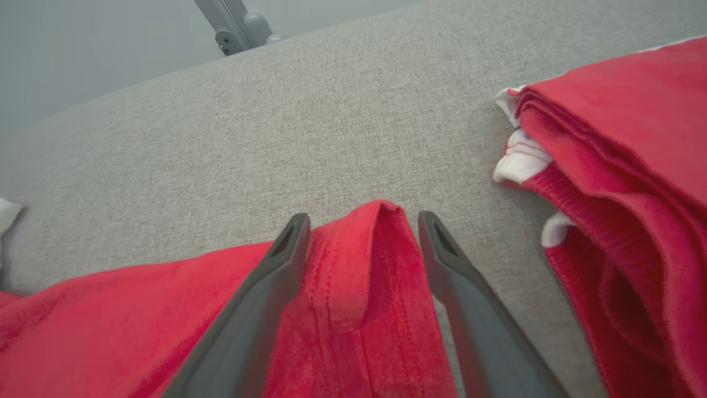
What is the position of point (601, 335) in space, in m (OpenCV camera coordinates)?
(0.092, 0.051, 0.095)

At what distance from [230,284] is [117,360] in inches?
2.27

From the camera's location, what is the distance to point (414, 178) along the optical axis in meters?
0.14

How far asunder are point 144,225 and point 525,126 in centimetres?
20.7

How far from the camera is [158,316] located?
124mm

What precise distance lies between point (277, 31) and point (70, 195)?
1.521 ft

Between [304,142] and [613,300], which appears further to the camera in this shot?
[304,142]

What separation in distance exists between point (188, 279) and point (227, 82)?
15.3 centimetres

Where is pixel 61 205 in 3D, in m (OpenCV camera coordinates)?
(-0.204, 0.006, 0.183)

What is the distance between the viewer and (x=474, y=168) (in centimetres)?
13.8

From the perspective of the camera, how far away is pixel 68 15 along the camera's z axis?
0.43 meters

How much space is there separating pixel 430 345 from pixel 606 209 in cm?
7.7

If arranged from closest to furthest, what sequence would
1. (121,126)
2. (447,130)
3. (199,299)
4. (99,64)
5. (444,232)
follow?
(444,232) → (199,299) → (447,130) → (121,126) → (99,64)

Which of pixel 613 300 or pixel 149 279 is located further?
pixel 149 279

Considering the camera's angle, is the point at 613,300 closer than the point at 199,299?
Yes

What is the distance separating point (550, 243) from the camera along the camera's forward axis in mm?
106

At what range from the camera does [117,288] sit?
13.7cm

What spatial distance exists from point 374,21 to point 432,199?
0.540ft

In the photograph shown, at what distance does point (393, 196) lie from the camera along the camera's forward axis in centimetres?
13.9

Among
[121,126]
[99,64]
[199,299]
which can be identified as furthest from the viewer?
[99,64]

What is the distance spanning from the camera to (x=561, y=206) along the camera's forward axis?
0.09 meters

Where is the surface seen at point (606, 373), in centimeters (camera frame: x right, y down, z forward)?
(9.2, 6.3, 9.1)

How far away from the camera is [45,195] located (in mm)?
191
